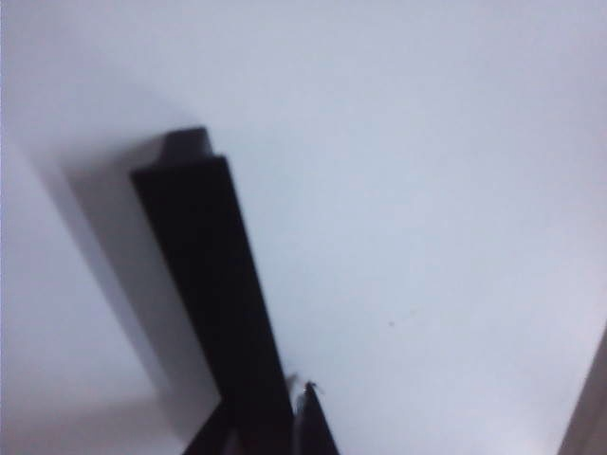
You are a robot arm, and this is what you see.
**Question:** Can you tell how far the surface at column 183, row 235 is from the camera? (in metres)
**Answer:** Depth: 0.067 m.

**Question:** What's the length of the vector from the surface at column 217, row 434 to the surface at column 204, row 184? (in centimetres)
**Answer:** Just about 4.6 cm.

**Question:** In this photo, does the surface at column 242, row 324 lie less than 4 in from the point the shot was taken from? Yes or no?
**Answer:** yes

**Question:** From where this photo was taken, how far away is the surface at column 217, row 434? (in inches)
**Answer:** 3.1 in.

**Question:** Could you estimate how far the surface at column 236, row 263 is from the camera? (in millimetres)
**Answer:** It's about 71 mm away.

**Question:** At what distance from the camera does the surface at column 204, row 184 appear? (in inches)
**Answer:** 2.5 in or so.

